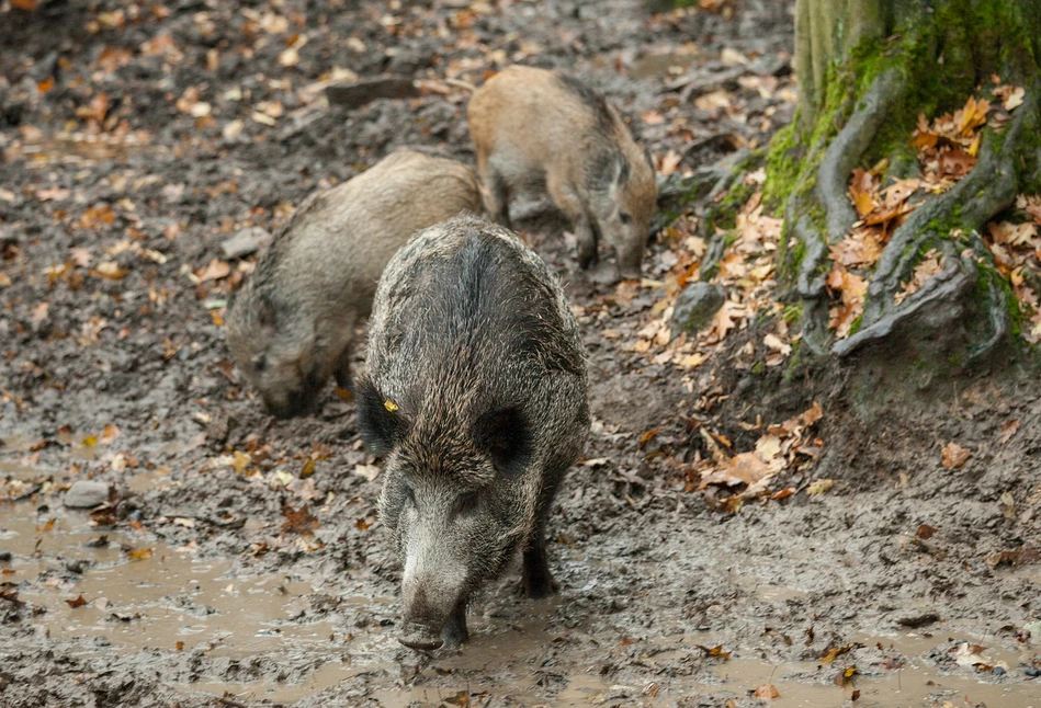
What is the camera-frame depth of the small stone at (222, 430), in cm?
1412.5
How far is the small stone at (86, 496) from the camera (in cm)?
1251.6
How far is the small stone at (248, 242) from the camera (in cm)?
1785.9
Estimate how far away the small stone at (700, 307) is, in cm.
1314.8
